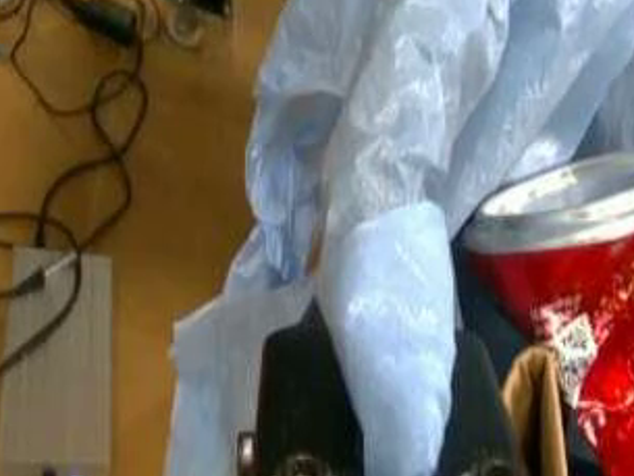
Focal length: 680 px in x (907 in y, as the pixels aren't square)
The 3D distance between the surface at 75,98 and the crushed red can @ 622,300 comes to 1.134 meters.
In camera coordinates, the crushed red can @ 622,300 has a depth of 0.141 meters.
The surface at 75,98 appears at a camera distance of 1.155 meters.
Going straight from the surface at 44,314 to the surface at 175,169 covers 0.340 meters.
